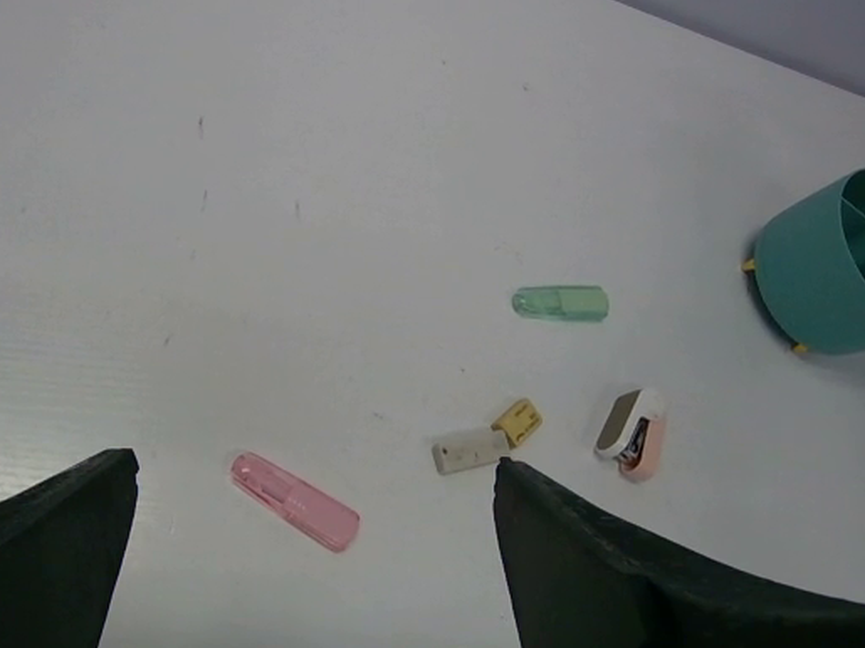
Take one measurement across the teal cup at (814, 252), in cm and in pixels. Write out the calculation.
True size ≈ 13.6 cm
Edges: (814, 193), (814, 351)
Size in pixels = 351 − 193 = 158 px
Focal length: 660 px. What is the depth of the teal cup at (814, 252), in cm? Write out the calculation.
Distance = focal length × true size ÷ size in pixels = 660 × 13.6 ÷ 158 = 56.8 cm
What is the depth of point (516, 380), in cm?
48.5
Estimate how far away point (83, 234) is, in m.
0.398
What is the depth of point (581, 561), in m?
0.094
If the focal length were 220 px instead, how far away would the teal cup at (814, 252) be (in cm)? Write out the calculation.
Distance = focal length × true size ÷ size in pixels = 220 × 13.6 ÷ 158 = 18.9 cm
